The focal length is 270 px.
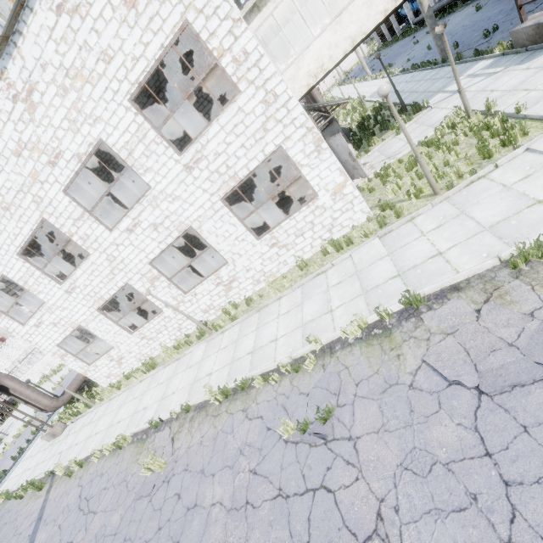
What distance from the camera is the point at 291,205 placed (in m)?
16.4

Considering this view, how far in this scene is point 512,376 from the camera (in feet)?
12.5

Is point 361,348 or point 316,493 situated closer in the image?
point 316,493

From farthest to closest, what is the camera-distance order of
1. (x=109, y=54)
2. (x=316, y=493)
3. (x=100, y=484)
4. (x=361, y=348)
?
1. (x=100, y=484)
2. (x=109, y=54)
3. (x=361, y=348)
4. (x=316, y=493)

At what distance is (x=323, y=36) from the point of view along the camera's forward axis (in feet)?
30.1

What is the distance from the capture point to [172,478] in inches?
282

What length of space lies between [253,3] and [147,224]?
327 inches

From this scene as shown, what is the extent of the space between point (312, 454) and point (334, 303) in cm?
380

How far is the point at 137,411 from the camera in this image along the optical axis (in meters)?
11.6

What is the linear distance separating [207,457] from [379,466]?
4526 millimetres

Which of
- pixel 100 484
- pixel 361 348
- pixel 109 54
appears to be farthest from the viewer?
pixel 100 484

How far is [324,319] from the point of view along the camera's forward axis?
753cm

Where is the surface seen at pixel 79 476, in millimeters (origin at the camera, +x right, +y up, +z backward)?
(-7747, -8260, -10945)

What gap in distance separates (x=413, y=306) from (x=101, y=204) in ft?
73.5

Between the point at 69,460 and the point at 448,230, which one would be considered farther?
the point at 69,460

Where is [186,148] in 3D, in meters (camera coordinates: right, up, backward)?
(-2.84, 4.08, -9.04)

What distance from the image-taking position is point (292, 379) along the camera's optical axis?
22.1ft

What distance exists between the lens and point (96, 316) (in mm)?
13750

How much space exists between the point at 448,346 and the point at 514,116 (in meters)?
8.01

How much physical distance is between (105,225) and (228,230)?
5.02 meters

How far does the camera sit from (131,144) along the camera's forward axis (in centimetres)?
907

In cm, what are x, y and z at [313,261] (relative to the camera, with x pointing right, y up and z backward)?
(160, 37, -1034)

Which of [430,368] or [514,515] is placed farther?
[430,368]
